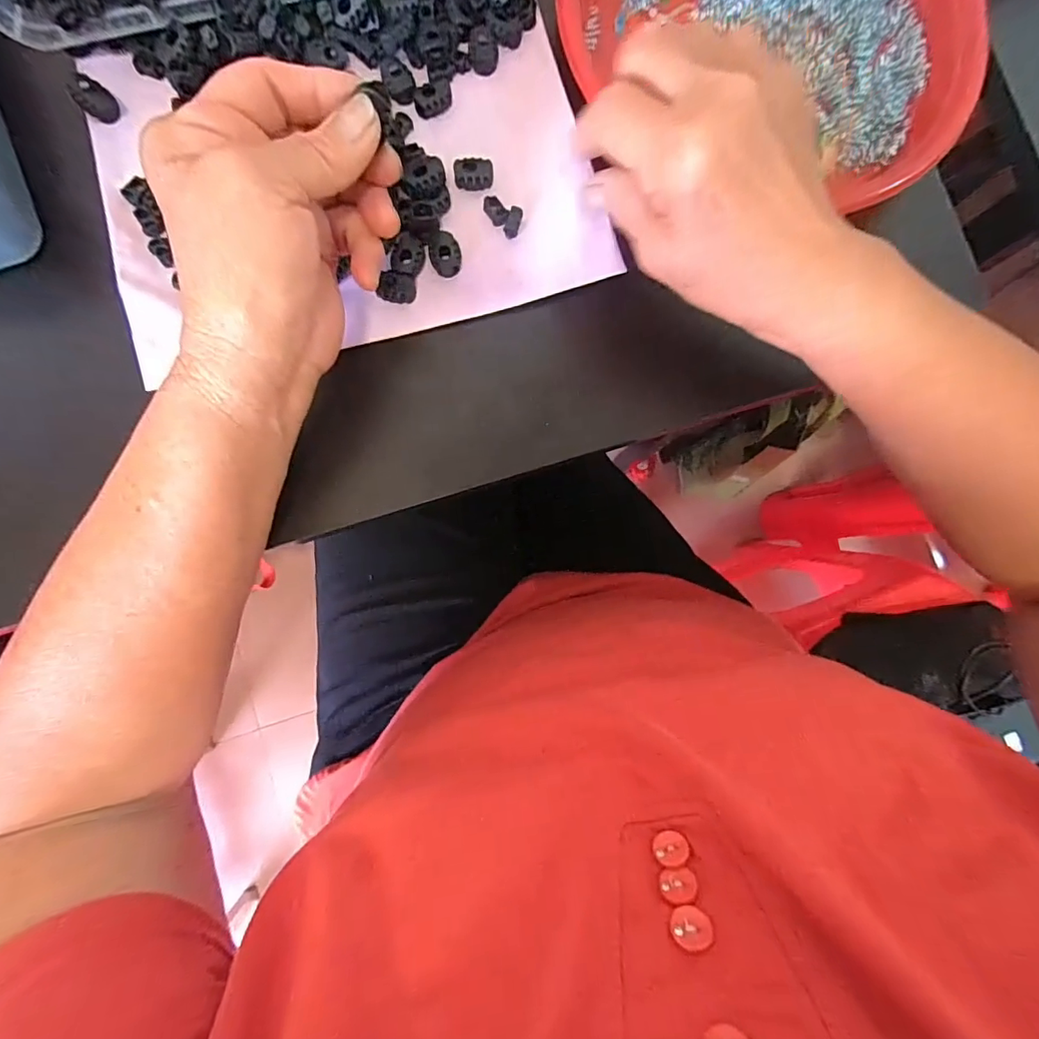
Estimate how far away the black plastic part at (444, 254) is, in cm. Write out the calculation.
Edges: (439, 230), (451, 278)
Real span ≈ 2.7 cm
Apparent span = √((451 - 439)² + (278 - 230)²) = 49 px
Focal length ≈ 510 px
Depth = focal length × real span / apparent span = 510 × 2.7 / 49 = 28.1 cm
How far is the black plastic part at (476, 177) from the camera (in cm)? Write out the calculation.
Edges: (453, 174), (493, 174)
Real span ≈ 2.2 cm
Apparent span = 493 - 453 = 40 px
Depth = focal length × real span / apparent span = 510 × 2.2 / 40 = 28.1 cm
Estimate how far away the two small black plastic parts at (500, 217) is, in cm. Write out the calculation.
Edges: (483, 207), (521, 224)
Real span ≈ 2.3 cm
Apparent span = √((521 - 483)² + (224 - 207)²) = 42 px
Depth = focal length × real span / apparent span = 510 × 2.3 / 42 = 27.9 cm
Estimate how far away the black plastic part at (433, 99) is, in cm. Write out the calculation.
Edges: (433, 80), (433, 118)
Real span ≈ 2.1 cm
Apparent span = 118 - 80 = 38 px
Depth = focal length × real span / apparent span = 510 × 2.1 / 38 = 28.2 cm
